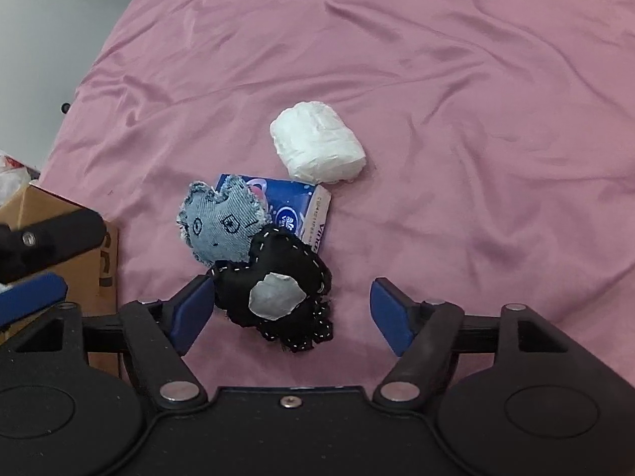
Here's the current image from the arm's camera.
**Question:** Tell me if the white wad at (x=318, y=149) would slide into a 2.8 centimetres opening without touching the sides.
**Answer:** no

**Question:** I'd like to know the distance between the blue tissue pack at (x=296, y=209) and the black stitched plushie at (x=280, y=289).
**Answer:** 4.6 centimetres

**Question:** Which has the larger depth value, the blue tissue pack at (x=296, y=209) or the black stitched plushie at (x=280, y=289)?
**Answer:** the blue tissue pack

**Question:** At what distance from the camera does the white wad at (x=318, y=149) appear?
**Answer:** 18.9 centimetres

